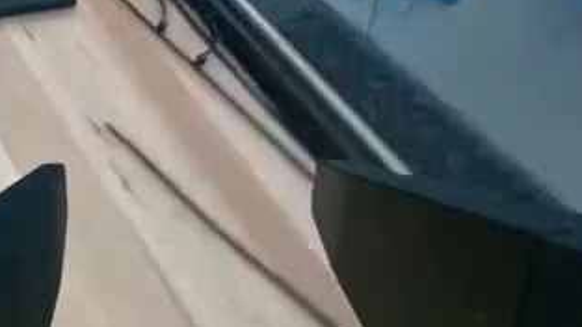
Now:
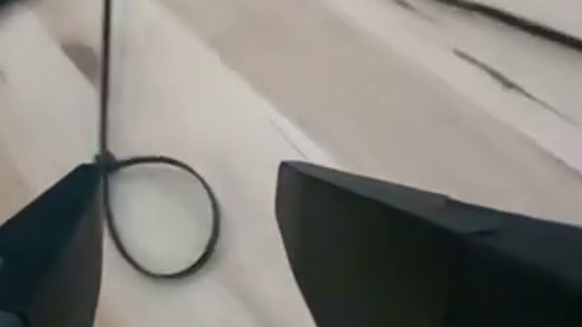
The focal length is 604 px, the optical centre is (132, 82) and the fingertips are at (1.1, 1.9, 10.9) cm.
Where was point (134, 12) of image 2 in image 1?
out of view
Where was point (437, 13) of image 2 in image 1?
[110, 140]
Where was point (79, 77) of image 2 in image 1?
out of view
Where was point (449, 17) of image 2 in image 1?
[114, 144]
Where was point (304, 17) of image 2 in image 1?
[44, 117]
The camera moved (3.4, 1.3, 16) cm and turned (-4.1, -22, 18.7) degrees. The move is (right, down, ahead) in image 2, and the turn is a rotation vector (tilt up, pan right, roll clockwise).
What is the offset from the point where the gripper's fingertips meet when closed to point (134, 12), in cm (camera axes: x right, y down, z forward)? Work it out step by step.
In image 1: out of view, so can't triangulate
Depth by eye ≈ 26.1 cm
Right of the camera = (x - centre x) × depth / focal length = (134 - 132) × 26.1 / 604 = 0.1 cm
Down from the camera = (y - centre y) × depth / focal length = (12 - 82) × 26.1 / 604 = -3.0 cm
From the fingertips = (right, down, depth) - fingertips = (0.1, -3.0, 26.1) - (1.1, 1.9, 10.9) = (-1.0, -4.9, 15.2) cm
Between the fingers? no
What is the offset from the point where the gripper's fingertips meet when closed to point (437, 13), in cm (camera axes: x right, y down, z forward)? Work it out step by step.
In image 1: (110, 140)
Lens distortion: small
Corrected for the turn = (110, 140) rotated by (4.1, 22, -18.7) degrees = (361, 64)
Shift in x = 361 - 437 = -76 px
Pixels from centre = 361 - 132 = 229 px
Depth = (focal length × move right - pixels from centre × move ahead) / shift = (604 × 3.4 - 229 × 16) / (-76) = (2053.6 - 3664) / (-76) = -1610.4 / (-76) = 21.2 cm
Right of the camera = (x - centre x) × depth / focal length = (437 - 132) × 21.2 / 604 = 10.7 cm
Down from the camera = (y - centre y) × depth / focal length = (13 - 82) × 21.2 / 604 = -2.4 cm
From the fingertips = (right, down, depth) - fingertips = (10.7, -2.4, 21.2) - (1.1, 1.9, 10.9) = (9.6, -4.3, 10.3) cm
Between the fingers? no
